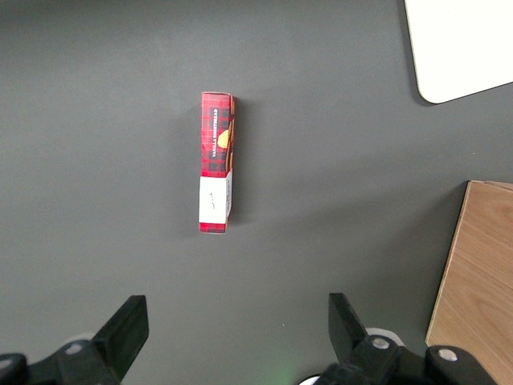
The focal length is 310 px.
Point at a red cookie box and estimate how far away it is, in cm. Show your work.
Location: (216, 164)
Edges: (214, 232), (218, 92)
Apparent size = √((218 − 214)² + (232 − 92)²) = 140 px
Actual size ≈ 20.8 cm
Depth = focal length × actual size / apparent size = 310 × 20.8 / 140 = 46.1 cm
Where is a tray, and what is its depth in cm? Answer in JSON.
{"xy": [461, 43], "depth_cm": 50.3}
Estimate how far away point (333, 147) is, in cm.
54.9
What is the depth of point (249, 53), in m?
0.508
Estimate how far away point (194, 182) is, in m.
0.564
